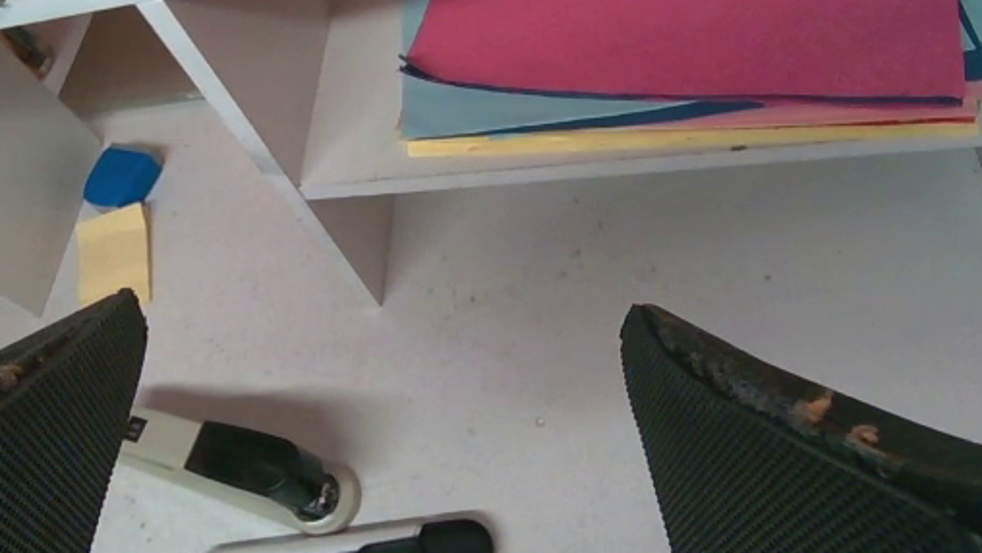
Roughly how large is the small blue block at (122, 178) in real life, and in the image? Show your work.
True span ~ 4.5 cm
Endpoints: (109, 206), (136, 150)
Apparent span = sqrt((136 - 109)**2 + (206 - 150)**2) = 62 px
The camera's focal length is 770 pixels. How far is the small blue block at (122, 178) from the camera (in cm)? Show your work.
Distance from the camera = focal length * true span / apparent span = 770 * 4.5 / 62 = 55.9 cm
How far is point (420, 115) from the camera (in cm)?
32.5
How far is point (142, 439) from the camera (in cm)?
39.5
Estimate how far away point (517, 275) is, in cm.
42.6
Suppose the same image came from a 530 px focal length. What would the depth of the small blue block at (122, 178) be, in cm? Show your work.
Distance from the camera = focal length * true span / apparent span = 530 * 4.5 / 62 = 38.5 cm
